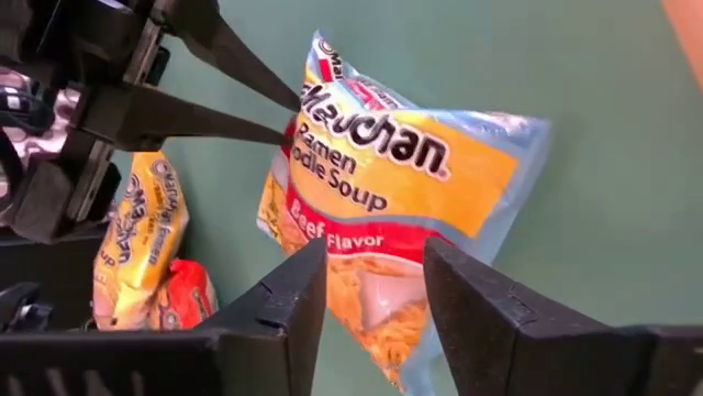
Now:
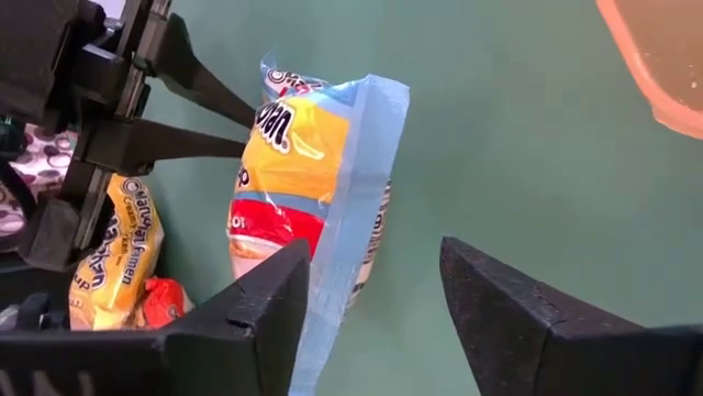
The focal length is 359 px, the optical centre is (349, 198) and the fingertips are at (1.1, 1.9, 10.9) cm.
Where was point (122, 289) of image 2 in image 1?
[148, 269]
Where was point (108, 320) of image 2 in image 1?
[131, 298]
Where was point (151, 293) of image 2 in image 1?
[176, 274]
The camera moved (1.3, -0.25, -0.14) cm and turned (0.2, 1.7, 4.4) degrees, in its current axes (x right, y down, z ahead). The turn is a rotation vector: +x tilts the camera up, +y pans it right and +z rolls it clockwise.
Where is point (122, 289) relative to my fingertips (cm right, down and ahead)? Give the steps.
Same point in image 1: (148, 269)
Lens distortion: small
Without the rotation = (148, 269) rotated by (-0.2, -1.7, -4.4) degrees = (140, 287)
Shift in x = 140 - 122 = 18 px
Pixels from centre = 140 - 349 = -209 px
Depth = (focal length · move right - pixels from centre · move ahead) / shift = (359 · 1.3 - (-209) · (-0.14)) / 18 = (466.7 - 29.26) / 18 = 437.44 / 18 = 24.3 cm
Right of the camera ≈ -15.6 cm
Down from the camera ≈ 6.2 cm
Offset = (right, down, depth) - fingertips = (-15.6, 6.2, 24.3) - (1.1, 1.9, 10.9) = (-16.7, 4.3, 13.4) cm
Between the fingers? no
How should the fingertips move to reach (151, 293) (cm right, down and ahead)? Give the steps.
Same point in image 1: (176, 274)
Lens distortion: small
Without the rotation = (176, 274) rotated by (-0.2, -1.7, -4.4) degrees = (169, 290)
Shift in x = 169 - 151 = 18 px
Pixels from centre = 169 - 349 = -180 px
Depth = (focal length · move right - pixels from centre · move ahead) / shift = (359 · 1.3 - (-180) · (-0.14)) / 18 = (466.7 - 25.2) / 18 = 441.5 / 18 = 24.5 cm
Right of the camera ≈ -13.7 cm
Down from the camera ≈ 6.5 cm
Offset = (right, down, depth) - fingertips = (-13.7, 6.5, 24.5) - (1.1, 1.9, 10.9) = (-14.8, 4.6, 13.6) cm
Between the fingers? no
